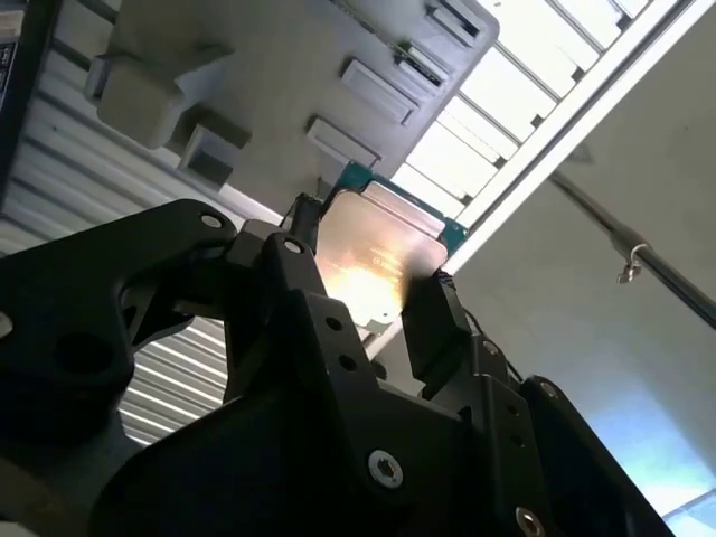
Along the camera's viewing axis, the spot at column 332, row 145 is 0.33 m out.
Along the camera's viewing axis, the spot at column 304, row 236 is 0.12 m out.
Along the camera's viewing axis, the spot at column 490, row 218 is 0.38 m out.
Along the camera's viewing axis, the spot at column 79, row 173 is 0.36 m out.
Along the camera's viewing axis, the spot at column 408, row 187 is 0.36 m out.
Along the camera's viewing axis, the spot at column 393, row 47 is 0.30 m out.
